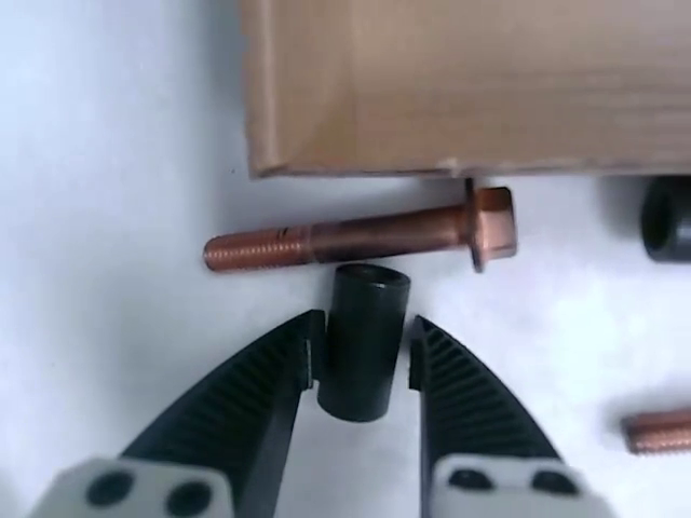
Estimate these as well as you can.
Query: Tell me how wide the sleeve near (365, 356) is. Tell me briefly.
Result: Somewhere near 1.8 centimeters.
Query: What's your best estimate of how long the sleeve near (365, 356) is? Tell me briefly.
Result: I'd say 3.9 centimeters.
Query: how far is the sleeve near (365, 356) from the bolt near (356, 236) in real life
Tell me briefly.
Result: Close to 2.8 centimeters.
